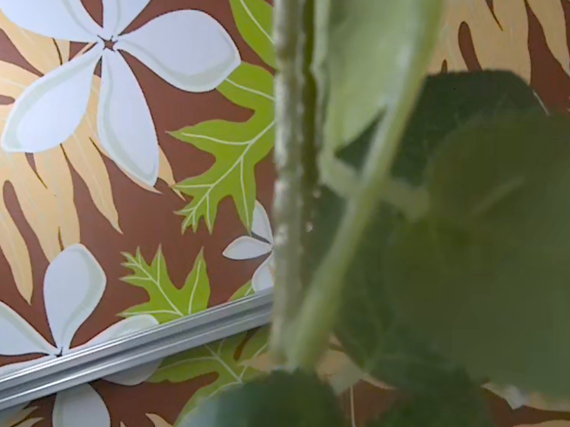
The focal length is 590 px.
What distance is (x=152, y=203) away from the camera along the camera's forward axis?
63.3cm

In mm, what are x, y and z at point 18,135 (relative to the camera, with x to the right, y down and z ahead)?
(-281, -74, 624)

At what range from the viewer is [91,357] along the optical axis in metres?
0.604

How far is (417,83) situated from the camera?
0.066 m

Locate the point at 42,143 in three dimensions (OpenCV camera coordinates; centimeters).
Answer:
(-25.7, -6.6, 62.6)

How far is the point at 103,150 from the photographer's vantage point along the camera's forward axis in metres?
0.629

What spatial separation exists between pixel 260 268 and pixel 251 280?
16mm

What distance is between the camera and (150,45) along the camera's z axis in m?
0.630

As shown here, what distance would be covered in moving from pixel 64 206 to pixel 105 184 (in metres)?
0.049

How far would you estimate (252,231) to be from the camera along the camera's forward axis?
2.094ft

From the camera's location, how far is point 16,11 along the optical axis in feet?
2.042

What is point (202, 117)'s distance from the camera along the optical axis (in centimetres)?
63.4

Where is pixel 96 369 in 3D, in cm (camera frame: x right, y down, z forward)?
(-20.3, 15.7, 61.0)

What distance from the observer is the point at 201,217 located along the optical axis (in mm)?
635
